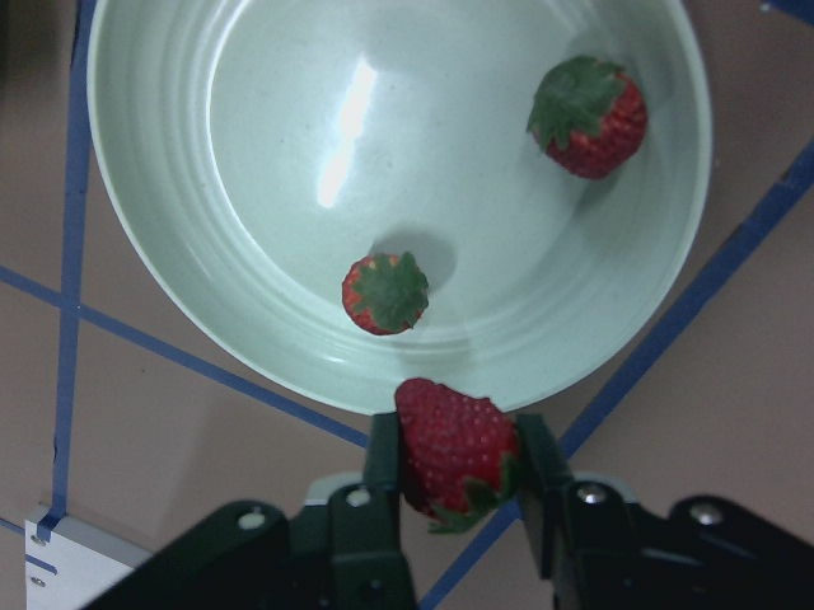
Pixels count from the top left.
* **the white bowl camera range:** 21cm
